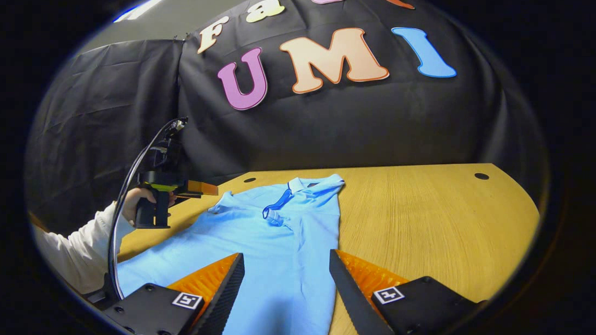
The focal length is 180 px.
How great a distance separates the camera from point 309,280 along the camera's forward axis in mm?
171

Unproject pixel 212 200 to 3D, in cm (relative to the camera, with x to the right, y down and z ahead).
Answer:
(-29.0, 12.4, 53.5)

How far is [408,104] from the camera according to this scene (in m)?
0.48

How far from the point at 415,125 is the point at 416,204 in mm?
363

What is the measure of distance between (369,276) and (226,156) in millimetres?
891

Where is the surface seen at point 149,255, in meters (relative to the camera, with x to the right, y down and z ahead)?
(-0.317, 0.208, 0.222)

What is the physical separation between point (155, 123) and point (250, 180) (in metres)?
0.70

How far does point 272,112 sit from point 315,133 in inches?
8.00

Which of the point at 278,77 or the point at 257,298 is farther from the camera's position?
the point at 278,77

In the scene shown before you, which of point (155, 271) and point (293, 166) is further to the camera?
point (293, 166)

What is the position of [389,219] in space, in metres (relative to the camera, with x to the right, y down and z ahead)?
(0.171, 0.105, 0.278)

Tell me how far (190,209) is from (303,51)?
79.4cm

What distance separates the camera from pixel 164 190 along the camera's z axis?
277 millimetres

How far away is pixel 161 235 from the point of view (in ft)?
1.04

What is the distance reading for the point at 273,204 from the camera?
1.323ft

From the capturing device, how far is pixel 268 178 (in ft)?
2.27

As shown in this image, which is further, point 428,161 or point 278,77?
point 278,77

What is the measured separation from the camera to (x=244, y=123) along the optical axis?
74.4 cm

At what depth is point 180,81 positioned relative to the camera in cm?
80.5

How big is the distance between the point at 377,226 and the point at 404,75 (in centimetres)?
58.7

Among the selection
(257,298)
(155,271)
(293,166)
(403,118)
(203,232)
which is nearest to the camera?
(257,298)

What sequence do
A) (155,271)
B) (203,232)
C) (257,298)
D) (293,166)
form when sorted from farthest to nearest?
(293,166)
(203,232)
(155,271)
(257,298)

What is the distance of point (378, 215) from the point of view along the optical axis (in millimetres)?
300
